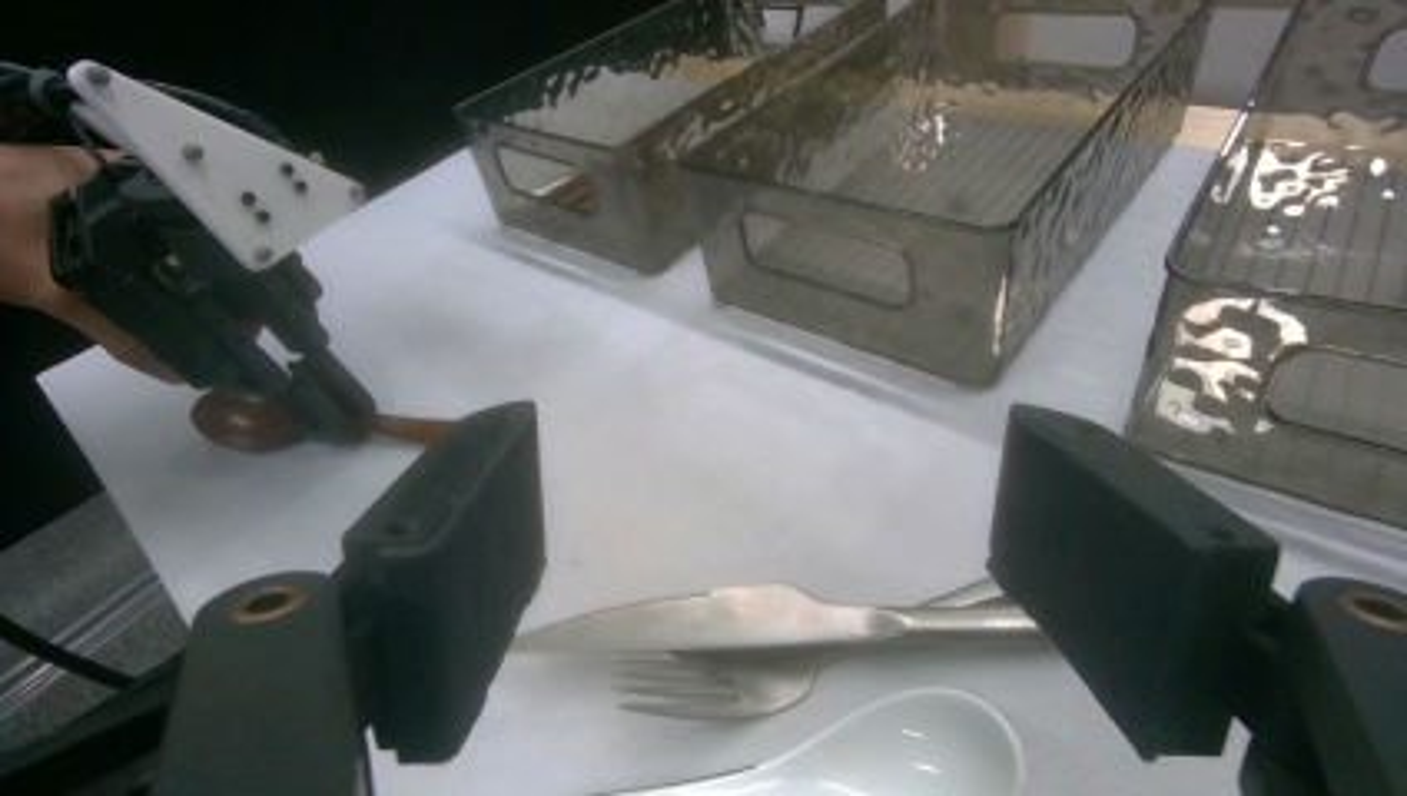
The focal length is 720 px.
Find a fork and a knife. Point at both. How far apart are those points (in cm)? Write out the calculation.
Fork: at (715, 684), depth ≈ 22.1 cm
Knife: at (741, 618), depth ≈ 22.3 cm
Offset in the image plane ≈ 2.2 cm
Depth offset = 22.3 - 22.1 = 0.2 cm
Distance = sqrt(offset in the image plane^2 + depth offset^2) = sqrt(2.2^2 + 0.2^2) = 2.2 cm
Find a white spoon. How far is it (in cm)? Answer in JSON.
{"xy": [924, 744], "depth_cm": 19.0}
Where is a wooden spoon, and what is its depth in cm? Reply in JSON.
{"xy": [247, 422], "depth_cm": 33.8}
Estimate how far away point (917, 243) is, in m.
0.263
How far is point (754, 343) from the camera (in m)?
0.343
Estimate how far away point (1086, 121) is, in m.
0.430
